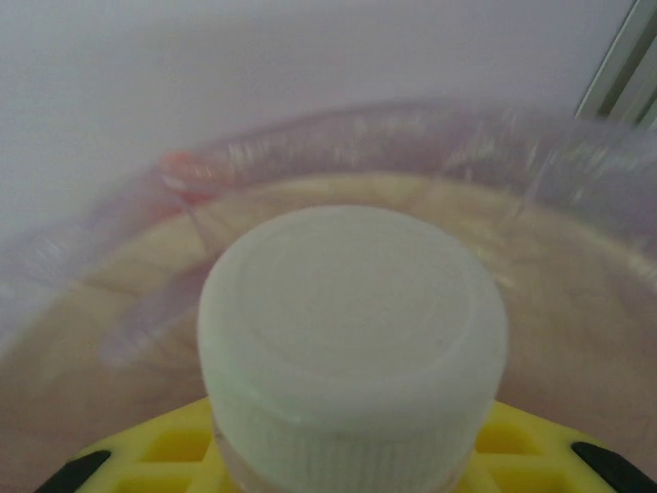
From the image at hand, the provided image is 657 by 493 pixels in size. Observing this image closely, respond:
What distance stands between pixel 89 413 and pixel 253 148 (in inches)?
5.88

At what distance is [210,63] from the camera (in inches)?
7.31

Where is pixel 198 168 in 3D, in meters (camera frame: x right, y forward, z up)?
(-0.075, 0.226, 0.044)

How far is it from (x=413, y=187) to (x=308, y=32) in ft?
0.298

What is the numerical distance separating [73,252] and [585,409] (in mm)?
221

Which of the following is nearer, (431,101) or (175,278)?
(175,278)

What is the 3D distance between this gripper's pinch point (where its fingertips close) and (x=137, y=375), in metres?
0.126

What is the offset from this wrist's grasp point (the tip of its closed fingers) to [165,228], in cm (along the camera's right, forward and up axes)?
(-6.7, 6.4, 4.4)

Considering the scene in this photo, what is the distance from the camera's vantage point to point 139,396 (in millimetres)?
183

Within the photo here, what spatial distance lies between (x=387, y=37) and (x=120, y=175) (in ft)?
0.519

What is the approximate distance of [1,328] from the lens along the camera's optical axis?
4.91 inches

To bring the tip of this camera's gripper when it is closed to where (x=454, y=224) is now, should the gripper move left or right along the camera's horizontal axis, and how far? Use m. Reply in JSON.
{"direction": "right", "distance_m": 0.051}

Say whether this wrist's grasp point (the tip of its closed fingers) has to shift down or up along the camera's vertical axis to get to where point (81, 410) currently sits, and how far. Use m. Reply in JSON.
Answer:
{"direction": "down", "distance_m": 0.028}

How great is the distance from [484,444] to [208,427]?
0.046 metres

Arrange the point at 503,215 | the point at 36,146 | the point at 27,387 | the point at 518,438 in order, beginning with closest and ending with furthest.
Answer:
the point at 518,438, the point at 27,387, the point at 503,215, the point at 36,146

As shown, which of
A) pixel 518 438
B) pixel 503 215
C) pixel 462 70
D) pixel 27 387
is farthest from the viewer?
pixel 462 70

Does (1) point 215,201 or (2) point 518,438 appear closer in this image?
(2) point 518,438

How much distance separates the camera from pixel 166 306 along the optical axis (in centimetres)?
17.6

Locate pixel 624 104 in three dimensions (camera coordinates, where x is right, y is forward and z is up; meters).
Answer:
(0.184, 0.247, 0.089)

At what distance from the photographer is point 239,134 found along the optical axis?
21.7 cm

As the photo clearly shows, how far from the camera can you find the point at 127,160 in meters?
0.211

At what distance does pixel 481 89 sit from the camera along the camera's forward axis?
0.238 m

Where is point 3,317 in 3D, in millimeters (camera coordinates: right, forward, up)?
(-104, 126, -22)

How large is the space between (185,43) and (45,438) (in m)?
0.168

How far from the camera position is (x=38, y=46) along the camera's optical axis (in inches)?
6.39

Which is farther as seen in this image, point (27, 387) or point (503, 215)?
point (503, 215)

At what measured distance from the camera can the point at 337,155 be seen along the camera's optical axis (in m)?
0.171
